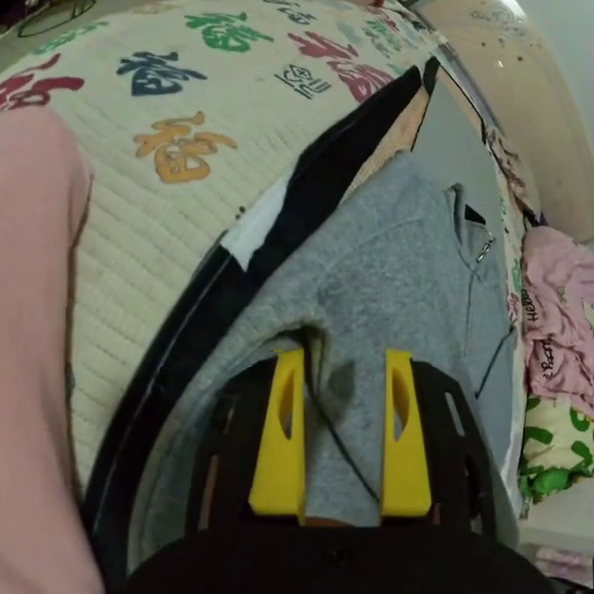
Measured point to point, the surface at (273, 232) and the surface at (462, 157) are 76.1cm apart.
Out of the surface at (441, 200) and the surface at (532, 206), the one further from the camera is the surface at (532, 206).
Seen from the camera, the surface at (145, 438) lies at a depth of 15.0cm.
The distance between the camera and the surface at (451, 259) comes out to 40.0cm.
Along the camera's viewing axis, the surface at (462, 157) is 65.9cm out.
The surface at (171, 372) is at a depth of 17.1cm.
